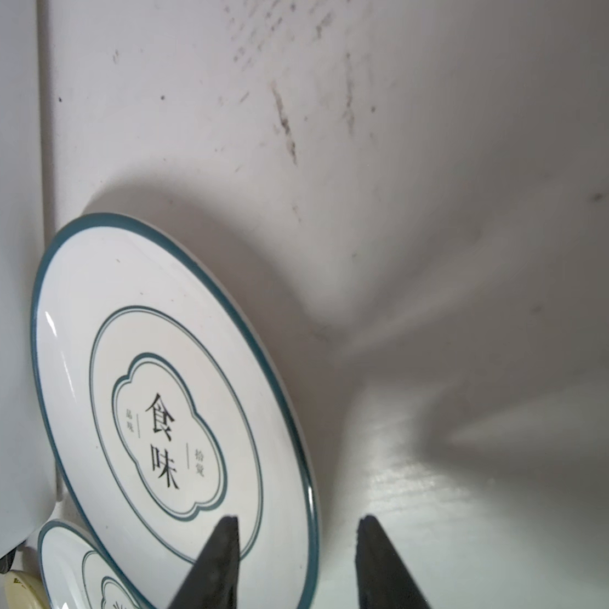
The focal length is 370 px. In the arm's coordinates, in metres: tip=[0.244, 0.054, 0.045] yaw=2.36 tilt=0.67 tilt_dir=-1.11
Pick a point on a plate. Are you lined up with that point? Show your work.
Plate: at (173, 430)
Where the gripper would land if lowered vertically: (351, 468)
Offset right in the picture ≈ -0.084 m
Offset up in the picture ≈ -0.013 m (as if seen from straight overhead; perspective puts the point's pixel above the landing spot)
Picture right, in the arm's axes = (cos(yaw), sin(yaw)) = (cos(2.36), sin(2.36)) = (-0.710, 0.704)
Picture up, in the arm's axes = (-sin(yaw), cos(yaw)) = (-0.704, -0.710)
Move = offset right × picture right + offset up × picture up = -0.084 × (-0.710, 0.704) + (-0.013) × (-0.704, -0.710) = (0.069, -0.050) m
Target = tip + move = (0.244, 0.054) + (0.069, -0.050) = (0.313, 0.004) m
Length of the move = √(0.069² + (-0.050)²) = 0.085 m
Lined up (within 0.02 m)? 0.085 ≥ 0.02, so no
